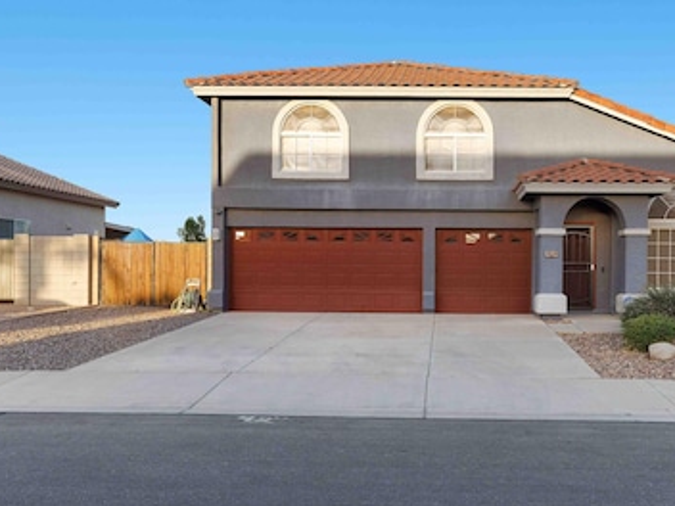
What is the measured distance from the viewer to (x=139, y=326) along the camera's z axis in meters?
17.2

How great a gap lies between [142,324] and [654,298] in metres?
10.9

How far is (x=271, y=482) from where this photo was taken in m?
6.07

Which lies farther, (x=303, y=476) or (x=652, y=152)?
(x=652, y=152)

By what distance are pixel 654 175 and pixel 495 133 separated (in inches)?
166

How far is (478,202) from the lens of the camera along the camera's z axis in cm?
1963

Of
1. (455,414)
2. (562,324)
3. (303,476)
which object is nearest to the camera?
(303,476)

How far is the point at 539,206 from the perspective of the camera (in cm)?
1861

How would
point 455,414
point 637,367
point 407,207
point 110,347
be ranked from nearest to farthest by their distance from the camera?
point 455,414, point 637,367, point 110,347, point 407,207

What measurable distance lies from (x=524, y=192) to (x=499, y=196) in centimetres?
129

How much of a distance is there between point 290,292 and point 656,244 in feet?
32.2

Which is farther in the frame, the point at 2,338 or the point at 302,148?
the point at 302,148

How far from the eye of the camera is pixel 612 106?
19.4m

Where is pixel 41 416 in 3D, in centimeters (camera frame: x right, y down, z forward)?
(-330, 186, 906)

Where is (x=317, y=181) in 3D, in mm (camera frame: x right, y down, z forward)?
(-481, -1876, 20328)

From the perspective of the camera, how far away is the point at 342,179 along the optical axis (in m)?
20.2

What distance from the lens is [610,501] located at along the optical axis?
17.5 ft

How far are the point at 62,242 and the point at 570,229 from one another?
1456cm

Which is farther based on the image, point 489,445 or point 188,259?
point 188,259

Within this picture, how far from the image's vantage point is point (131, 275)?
75.5 ft

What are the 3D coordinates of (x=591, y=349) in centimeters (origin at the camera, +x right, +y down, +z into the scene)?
(452, 172, 1314)

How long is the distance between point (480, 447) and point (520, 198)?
503 inches

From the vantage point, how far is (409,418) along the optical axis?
28.2ft
